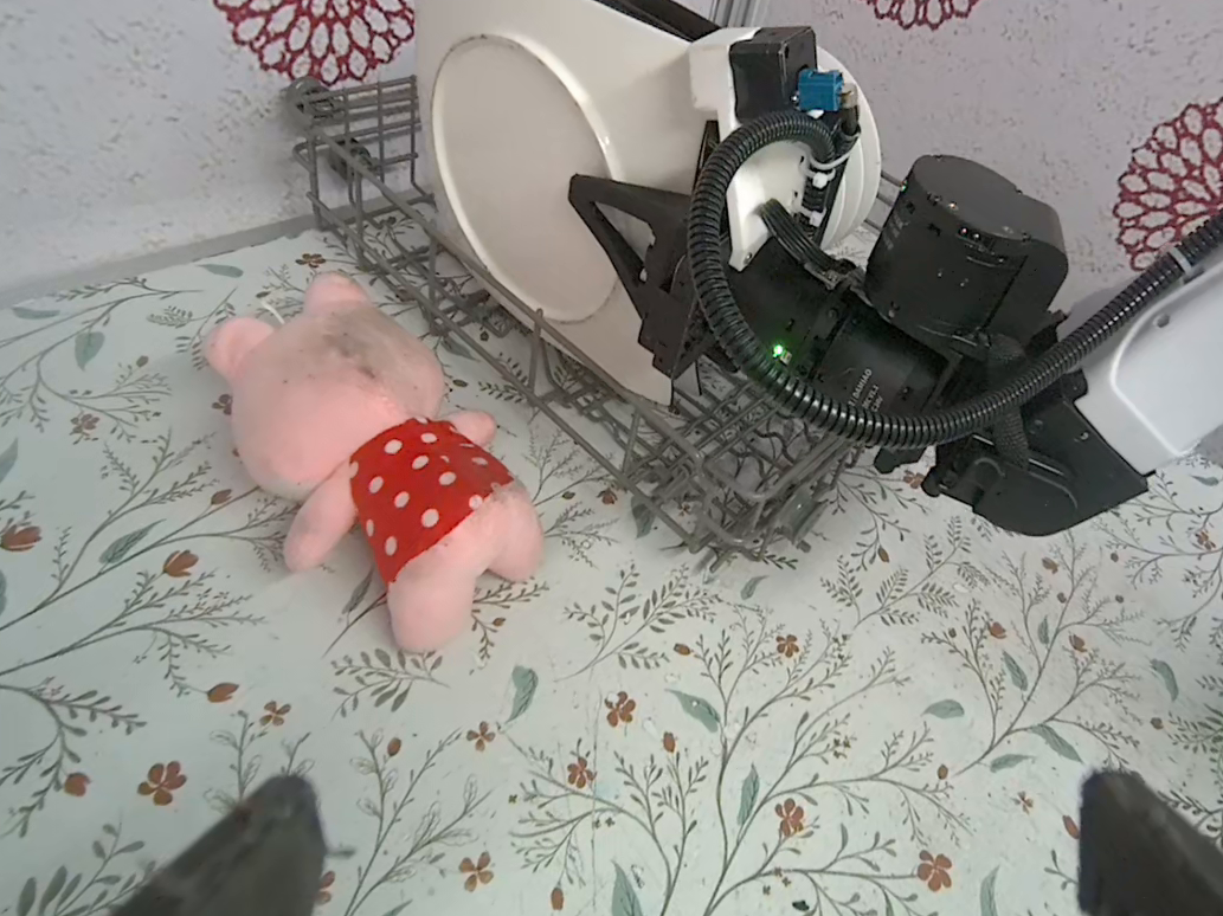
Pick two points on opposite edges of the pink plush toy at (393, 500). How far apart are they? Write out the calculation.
Real span ≈ 17.9 cm
Edges: (301, 313), (458, 631)
Apparent span = √((458 - 301)² + (631 - 313)²) = 355 px
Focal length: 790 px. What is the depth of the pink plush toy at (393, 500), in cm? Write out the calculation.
Depth = focal length × real span / apparent span = 790 × 17.9 / 355 = 39.8 cm
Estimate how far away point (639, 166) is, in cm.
39.4
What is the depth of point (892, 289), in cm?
34.4
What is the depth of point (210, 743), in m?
0.348
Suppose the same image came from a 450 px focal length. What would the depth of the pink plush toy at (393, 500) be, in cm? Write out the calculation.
Depth = focal length × real span / apparent span = 450 × 17.9 / 355 = 22.7 cm
